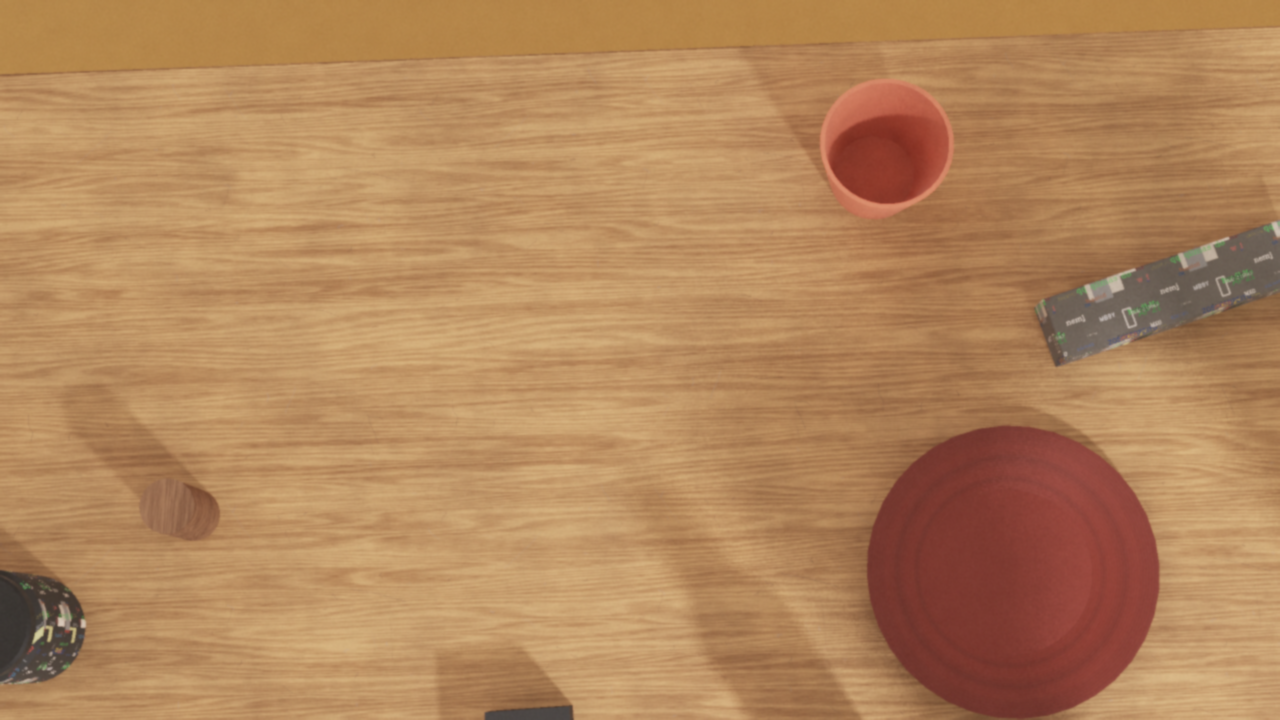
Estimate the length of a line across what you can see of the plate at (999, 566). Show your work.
Actual span: about 20.0 cm
Opposite edges: (876, 517), (1149, 626)
Span in the image = sqrt((1149 - 876)^2 + (626 - 517)^2) = 294 px
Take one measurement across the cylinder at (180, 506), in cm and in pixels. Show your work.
Actual span: about 3.5 cm
Opposite edges: (171, 535), (188, 485)
Span in the image = sqrt((188 - 171)^2 + (535 - 485)^2) = 53 px
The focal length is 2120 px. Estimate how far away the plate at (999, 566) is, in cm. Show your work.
Distance = focal length * actual span / span in the image = 2120 * 20.0 / 294 = 144.2 cm
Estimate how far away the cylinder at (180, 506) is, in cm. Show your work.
Distance = focal length * actual span / span in the image = 2120 * 3.5 / 53 = 140.0 cm
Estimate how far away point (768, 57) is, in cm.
153.0
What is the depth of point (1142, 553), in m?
1.46
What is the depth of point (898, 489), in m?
1.47
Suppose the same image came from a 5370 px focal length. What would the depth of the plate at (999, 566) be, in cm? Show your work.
Distance = focal length * actual span / span in the image = 5370 * 20.0 / 294 = 365.3 cm
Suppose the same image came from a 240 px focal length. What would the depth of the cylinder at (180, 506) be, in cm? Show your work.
Distance = focal length * actual span / span in the image = 240 * 3.5 / 53 = 15.8 cm
